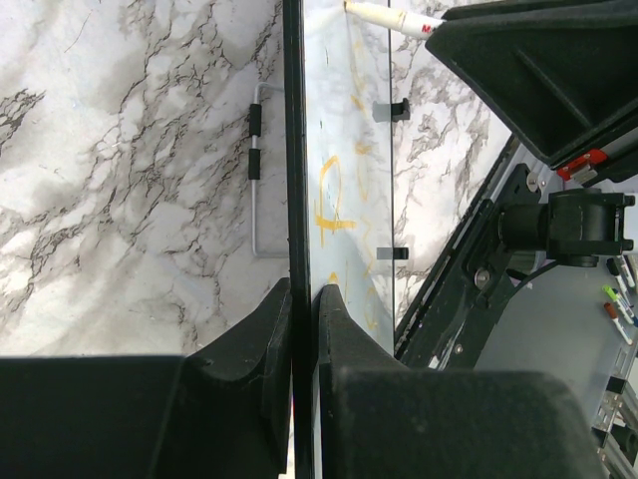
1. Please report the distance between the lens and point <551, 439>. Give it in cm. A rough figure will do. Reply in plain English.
It's 3 cm away.
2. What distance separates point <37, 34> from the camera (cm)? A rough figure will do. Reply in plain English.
Approximately 26 cm.
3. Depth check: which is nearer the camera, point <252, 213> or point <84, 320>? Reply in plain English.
Going with point <84, 320>.
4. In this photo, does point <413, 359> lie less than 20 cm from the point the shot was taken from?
No
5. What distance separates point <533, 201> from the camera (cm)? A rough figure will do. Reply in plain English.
It's about 58 cm away.
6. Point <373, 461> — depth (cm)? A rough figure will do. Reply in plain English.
Roughly 3 cm from the viewpoint.
